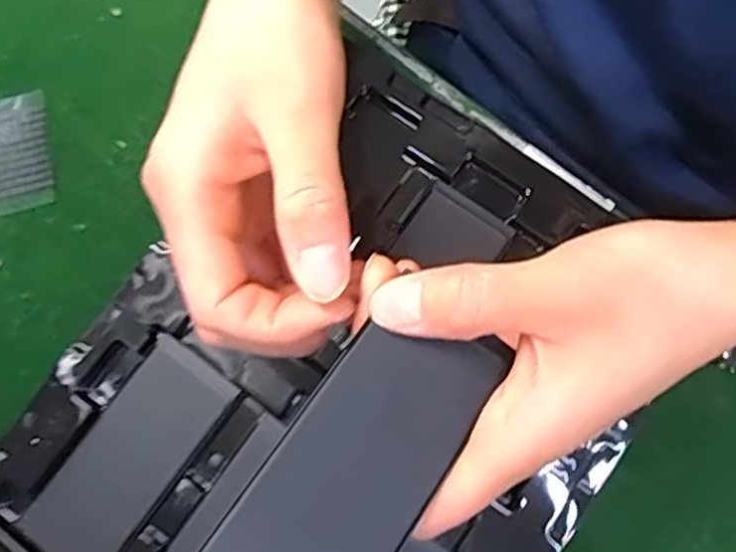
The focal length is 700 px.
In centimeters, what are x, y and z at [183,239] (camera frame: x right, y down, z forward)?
(-5.3, -1.1, 20.4)

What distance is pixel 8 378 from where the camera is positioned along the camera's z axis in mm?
329

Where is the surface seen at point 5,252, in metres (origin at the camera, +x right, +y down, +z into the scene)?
(-0.172, -0.013, 0.337)

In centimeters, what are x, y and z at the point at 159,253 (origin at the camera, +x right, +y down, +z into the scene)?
(-9.3, -1.1, 31.7)

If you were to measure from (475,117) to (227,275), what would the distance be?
17.5cm

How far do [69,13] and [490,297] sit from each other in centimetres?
28.9

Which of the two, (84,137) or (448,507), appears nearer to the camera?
(448,507)

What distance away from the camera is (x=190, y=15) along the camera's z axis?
14.04 inches

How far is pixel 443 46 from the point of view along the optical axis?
0.384 meters

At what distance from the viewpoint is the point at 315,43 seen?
0.692ft

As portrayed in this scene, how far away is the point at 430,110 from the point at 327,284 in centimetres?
15.5

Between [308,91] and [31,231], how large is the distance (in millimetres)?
199

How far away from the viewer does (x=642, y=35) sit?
24.8 centimetres

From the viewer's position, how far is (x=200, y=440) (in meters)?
0.310

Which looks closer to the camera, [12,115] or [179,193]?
[179,193]

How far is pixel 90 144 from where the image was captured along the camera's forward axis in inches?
13.52

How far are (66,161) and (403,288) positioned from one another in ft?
0.719

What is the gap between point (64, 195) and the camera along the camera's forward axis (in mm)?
340

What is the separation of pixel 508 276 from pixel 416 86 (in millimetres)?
170

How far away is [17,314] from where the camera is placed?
332mm

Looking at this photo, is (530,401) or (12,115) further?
(12,115)
